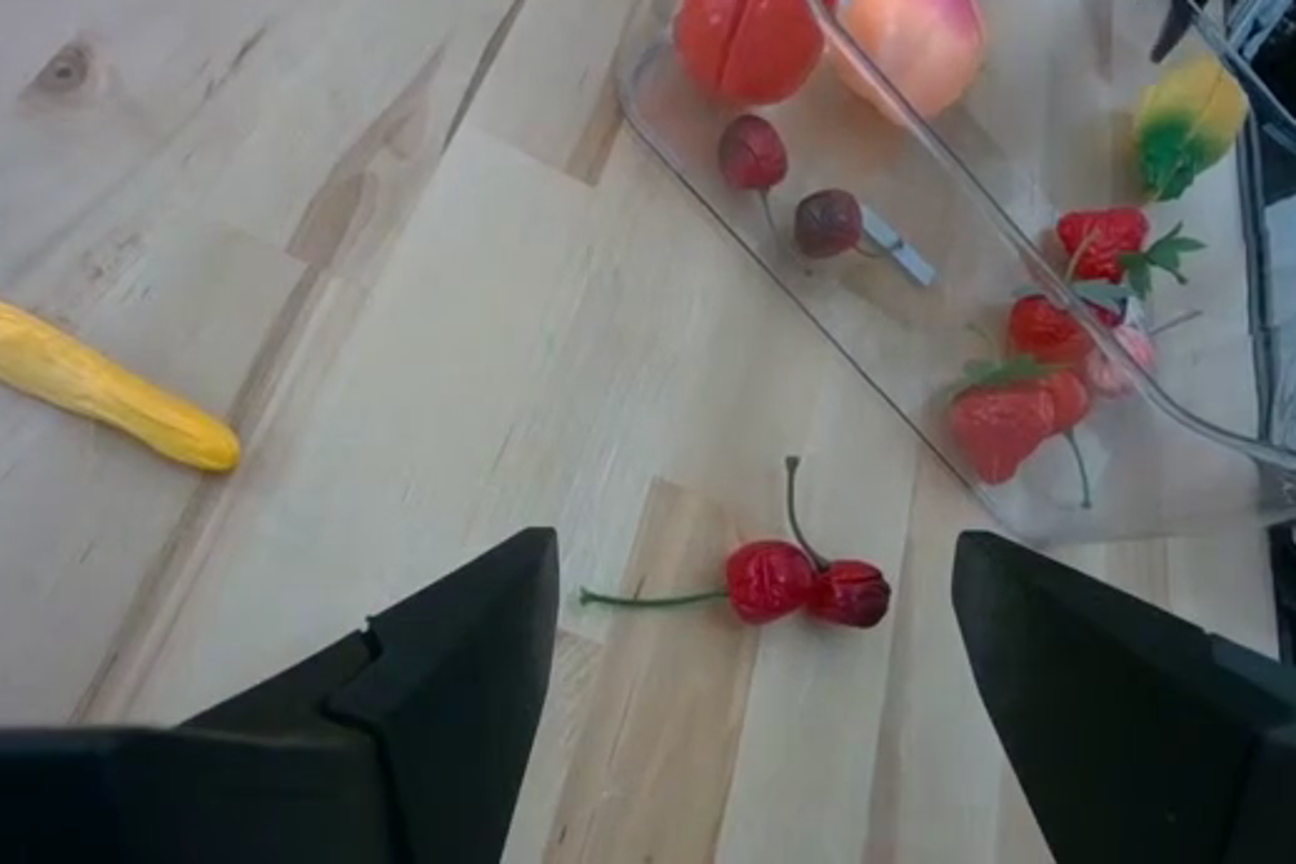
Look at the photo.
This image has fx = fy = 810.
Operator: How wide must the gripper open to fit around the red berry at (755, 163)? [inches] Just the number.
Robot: 0.9
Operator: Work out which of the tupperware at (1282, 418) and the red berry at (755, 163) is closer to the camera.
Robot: red berry
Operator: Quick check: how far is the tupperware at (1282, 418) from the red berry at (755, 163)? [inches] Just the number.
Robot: 11.5
